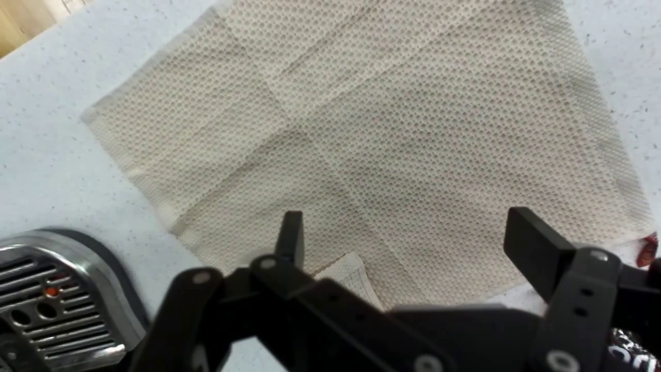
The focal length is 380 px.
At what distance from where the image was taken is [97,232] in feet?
1.172

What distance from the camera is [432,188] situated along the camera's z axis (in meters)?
0.308

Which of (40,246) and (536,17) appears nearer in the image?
(536,17)

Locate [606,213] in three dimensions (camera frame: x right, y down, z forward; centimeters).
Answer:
(21.9, 2.5, 30.3)

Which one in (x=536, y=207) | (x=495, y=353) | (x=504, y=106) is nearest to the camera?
(x=495, y=353)

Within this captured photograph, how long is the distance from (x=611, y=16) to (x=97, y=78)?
37.5 centimetres

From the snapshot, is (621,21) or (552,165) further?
(552,165)

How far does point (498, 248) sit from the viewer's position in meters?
0.325

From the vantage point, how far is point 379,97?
283 millimetres

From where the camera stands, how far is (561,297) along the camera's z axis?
0.288ft

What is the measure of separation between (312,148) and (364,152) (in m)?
0.042

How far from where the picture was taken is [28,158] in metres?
0.332

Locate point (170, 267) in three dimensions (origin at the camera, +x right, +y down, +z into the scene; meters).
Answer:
(-0.158, 0.083, 0.365)

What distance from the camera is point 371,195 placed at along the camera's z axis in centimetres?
31.5

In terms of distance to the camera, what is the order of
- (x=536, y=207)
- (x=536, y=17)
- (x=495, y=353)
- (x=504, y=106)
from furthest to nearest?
1. (x=536, y=207)
2. (x=504, y=106)
3. (x=536, y=17)
4. (x=495, y=353)

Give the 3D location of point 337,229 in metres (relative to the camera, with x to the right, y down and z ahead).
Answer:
(0.003, 0.042, 0.330)

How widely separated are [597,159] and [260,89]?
0.263m

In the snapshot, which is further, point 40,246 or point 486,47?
point 40,246

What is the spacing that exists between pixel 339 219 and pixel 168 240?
0.537 feet

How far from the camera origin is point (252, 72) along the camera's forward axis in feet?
0.932

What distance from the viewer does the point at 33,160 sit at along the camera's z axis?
13.07 inches

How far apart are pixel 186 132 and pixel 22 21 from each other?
124.9cm

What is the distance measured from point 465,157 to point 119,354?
365mm
